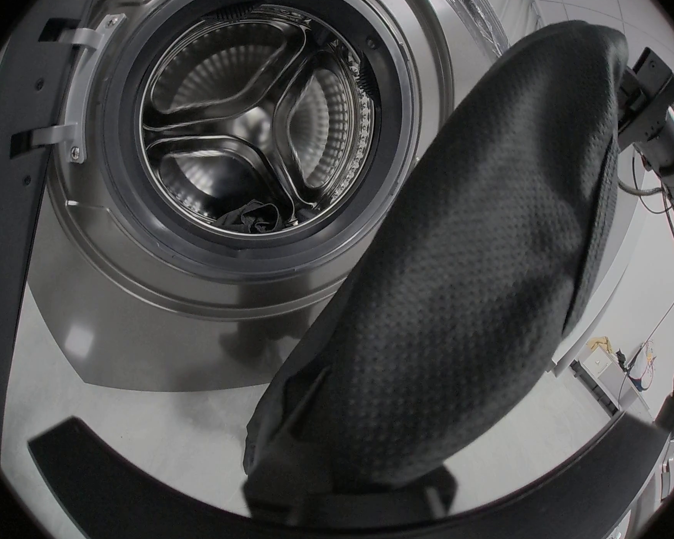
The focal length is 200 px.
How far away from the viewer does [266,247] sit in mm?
271

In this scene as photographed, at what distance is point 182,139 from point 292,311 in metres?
0.409

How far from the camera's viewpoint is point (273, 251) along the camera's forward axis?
25.6 cm

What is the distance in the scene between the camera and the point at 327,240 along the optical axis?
0.255 m

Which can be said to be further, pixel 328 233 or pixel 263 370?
pixel 263 370

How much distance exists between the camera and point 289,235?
0.945 feet

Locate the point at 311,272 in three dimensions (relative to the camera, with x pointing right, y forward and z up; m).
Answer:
(-0.035, 0.268, -0.004)

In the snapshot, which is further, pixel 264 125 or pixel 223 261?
pixel 264 125

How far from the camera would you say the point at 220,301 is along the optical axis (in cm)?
22.8

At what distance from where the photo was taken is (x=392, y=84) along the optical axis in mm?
166

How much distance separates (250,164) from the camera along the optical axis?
0.392m

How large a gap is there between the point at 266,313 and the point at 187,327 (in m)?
0.108

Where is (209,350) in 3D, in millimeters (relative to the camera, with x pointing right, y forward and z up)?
(-190, 260, -122)

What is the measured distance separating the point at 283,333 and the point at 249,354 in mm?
71

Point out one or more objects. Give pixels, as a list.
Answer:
- dark garment [469, 273]

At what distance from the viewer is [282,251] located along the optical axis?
25.3cm

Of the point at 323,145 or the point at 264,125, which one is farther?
the point at 323,145

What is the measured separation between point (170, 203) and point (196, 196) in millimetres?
246
